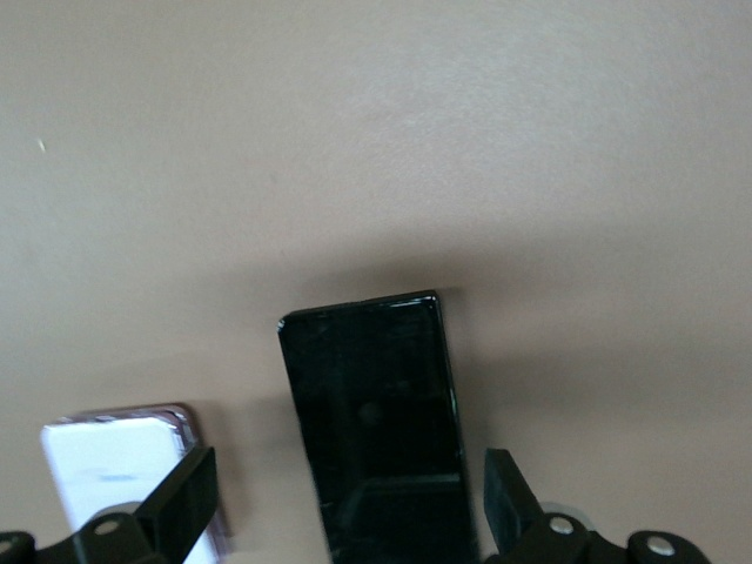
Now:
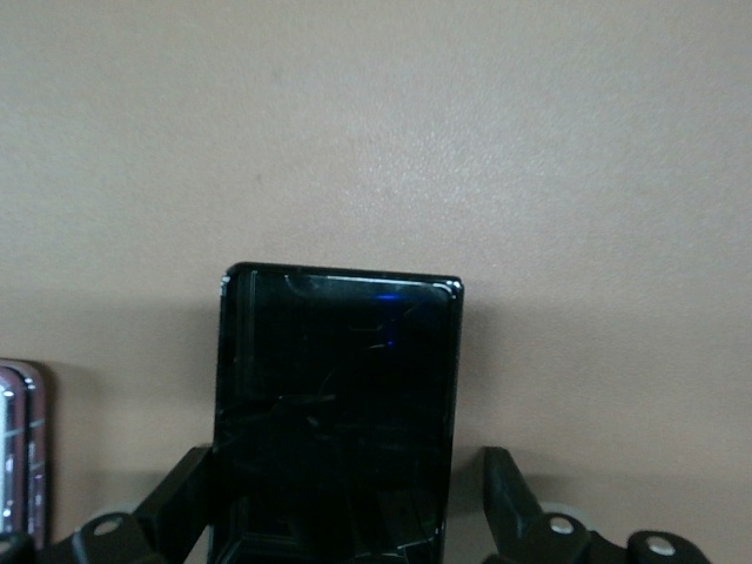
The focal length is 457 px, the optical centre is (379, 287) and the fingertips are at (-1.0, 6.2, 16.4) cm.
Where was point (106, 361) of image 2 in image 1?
[221, 393]
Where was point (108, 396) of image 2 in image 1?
[230, 415]
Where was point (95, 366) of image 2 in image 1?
[216, 397]
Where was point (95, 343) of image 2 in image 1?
[210, 383]
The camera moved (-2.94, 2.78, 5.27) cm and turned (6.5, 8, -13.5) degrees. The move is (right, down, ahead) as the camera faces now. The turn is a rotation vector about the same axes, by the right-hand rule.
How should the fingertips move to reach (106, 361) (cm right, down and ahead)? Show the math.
Match in image 1: (221, 393)
Lens distortion: small
With the camera's turn undone = (221, 393) rotated by (-6.5, -8, 13.5) degrees = (110, 406)
Parallax in y = 406 - 361 = 45 px
Pixels from centre = 406 - 287 = 119 px
Depth = (focal length * move down - pixels from centre * move ahead) / parallax = (457 * 2.78 - 119 * 5.27) / 45 = (1270.46 - 627.13) / 45 = 643.33 / 45 = 14.3 cm
Right of the camera ~ -8.7 cm
Down from the camera ~ 2.3 cm
From the fingertips = (right, down, depth) - fingertips = (-8.7, 2.3, 14.3) - (-1.0, 6.2, 16.4) = (-7.7, -3.9, -2.1) cm
Between the fingers? no
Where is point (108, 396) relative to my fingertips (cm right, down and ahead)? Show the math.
Match in image 1: (230, 415)
Lens distortion: small
With the camera's turn undone = (230, 415) rotated by (-6.5, -8, 13.5) degrees = (113, 432)
Parallax in y = 432 - 396 = 36 px
Pixels from centre = 432 - 287 = 145 px
Depth = (focal length * move down - pixels from centre * move ahead) / parallax = (457 * 2.78 - 145 * 5.27) / 36 = (1270.46 - 764.15) / 36 = 506.31 / 36 = 14.1 cm
Right of the camera = (x - centre x) * depth / focal length = (108 - 379) * 14.1 / 457 = -8.4 cm
Down from the camera = (y - centre y) * depth / focal length = (396 - 287) * 14.1 / 457 = 3.4 cm
From the fingertips = (right, down, depth) - fingertips = (-8.4, 3.4, 14.1) - (-1.0, 6.2, 16.4) = (-7.4, -2.8, -2.3) cm
Between the fingers? no
